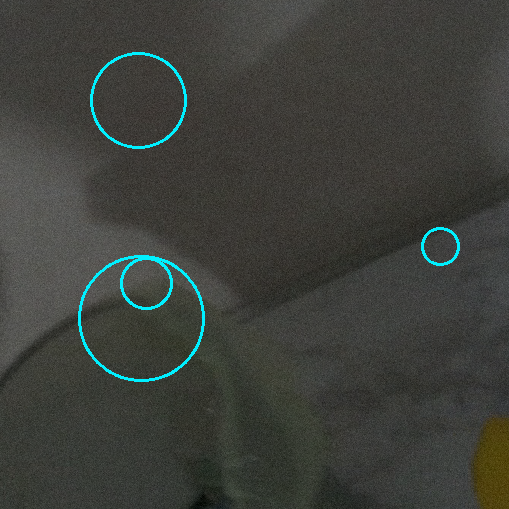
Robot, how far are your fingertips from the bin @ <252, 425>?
Looks like 9.0 in.
